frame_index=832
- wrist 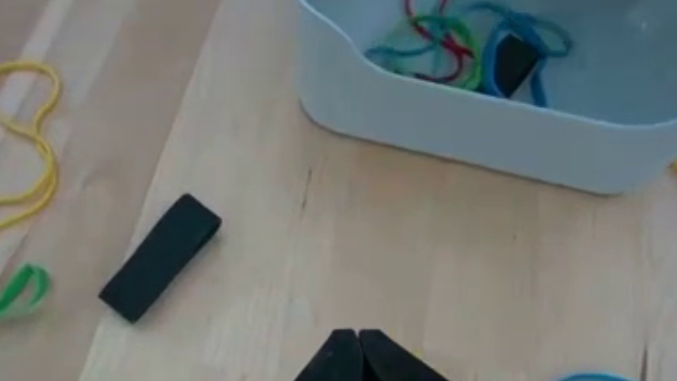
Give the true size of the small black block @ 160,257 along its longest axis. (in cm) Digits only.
6.0
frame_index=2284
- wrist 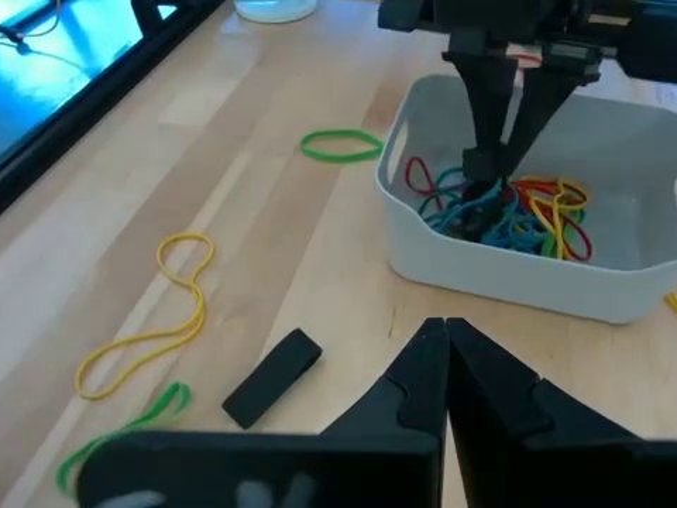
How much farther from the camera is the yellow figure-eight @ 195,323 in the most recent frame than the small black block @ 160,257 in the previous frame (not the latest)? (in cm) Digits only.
3.9
